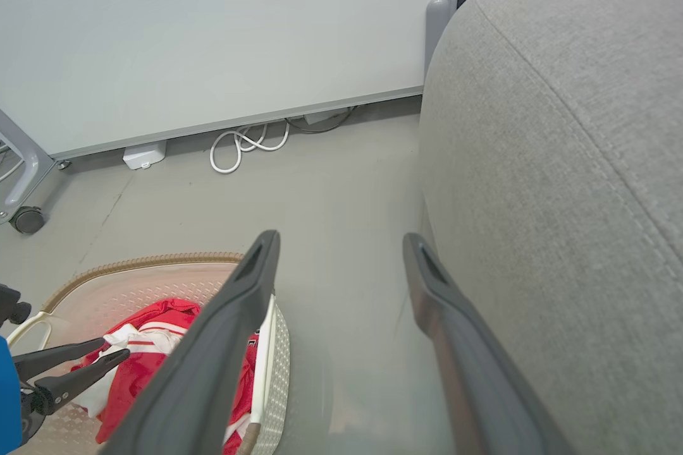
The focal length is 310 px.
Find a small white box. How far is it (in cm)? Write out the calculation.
Position in the image: (144, 154)
Endpoints: (123, 160), (165, 151)
Size in pixels = sqrt((165 - 123)^2 + (160 - 151)^2) = 43 px
Actual size: about 10.1 cm
Depth = focal length * actual size / size in pixels = 310 * 10.1 / 43 = 72.8 cm
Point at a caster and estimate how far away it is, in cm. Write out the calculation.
Position in the image: (26, 218)
Endpoints: (17, 230), (39, 208)
Size in pixels = sqrt((39 - 17)^2 + (230 - 208)^2) = 31 px
Actual size: about 6.6 cm
Depth = focal length * actual size / size in pixels = 310 * 6.6 / 31 = 66.0 cm
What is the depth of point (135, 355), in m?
0.344
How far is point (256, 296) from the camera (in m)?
0.082
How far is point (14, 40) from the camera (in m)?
0.533
